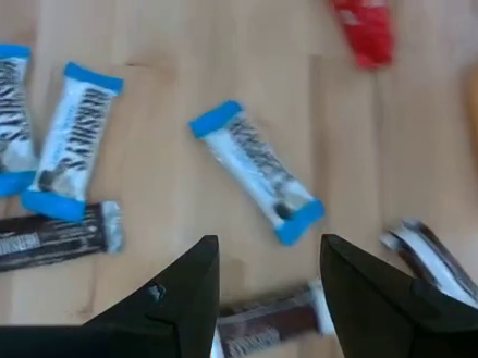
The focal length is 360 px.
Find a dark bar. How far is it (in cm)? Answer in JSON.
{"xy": [264, 320], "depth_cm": 20.1}
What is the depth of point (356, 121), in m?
0.233
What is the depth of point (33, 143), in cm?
20.9
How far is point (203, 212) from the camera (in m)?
0.217
